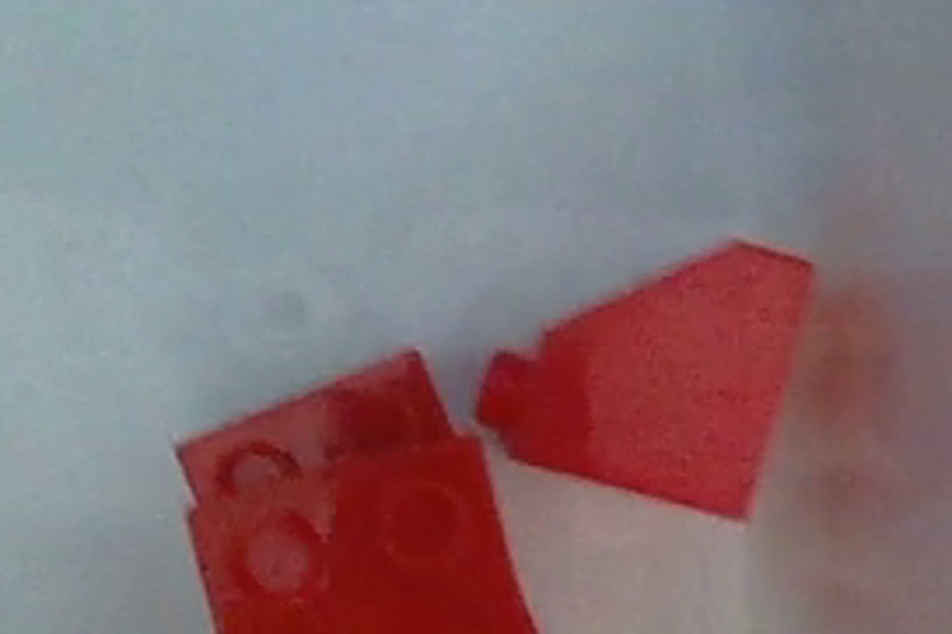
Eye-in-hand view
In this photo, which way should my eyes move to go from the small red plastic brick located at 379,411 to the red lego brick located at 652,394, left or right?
right

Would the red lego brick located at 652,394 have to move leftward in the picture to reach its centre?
yes

